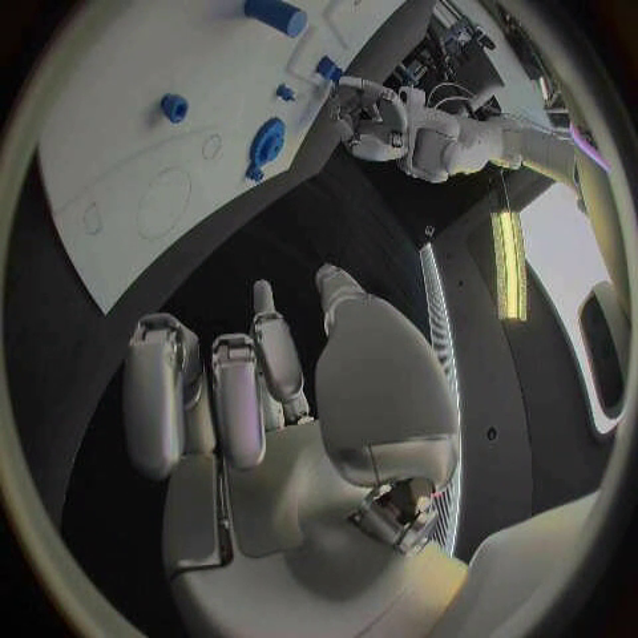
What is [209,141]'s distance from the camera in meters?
0.12

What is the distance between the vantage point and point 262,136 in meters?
0.18

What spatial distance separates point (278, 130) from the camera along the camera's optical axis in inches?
7.29

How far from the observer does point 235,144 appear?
157 millimetres

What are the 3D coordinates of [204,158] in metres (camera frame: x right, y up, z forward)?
(-0.109, 0.128, 0.131)

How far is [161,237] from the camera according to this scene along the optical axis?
0.467 ft

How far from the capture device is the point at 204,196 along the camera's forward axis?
0.17m

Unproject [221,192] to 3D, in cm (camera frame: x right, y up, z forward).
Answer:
(-12.5, 13.7, 20.0)

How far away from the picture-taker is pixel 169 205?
128 mm

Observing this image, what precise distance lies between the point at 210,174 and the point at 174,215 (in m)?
0.05

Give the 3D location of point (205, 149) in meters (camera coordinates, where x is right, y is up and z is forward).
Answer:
(-0.104, 0.131, 0.124)

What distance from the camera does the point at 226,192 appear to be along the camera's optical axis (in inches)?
8.29

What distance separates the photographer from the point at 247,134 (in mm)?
162
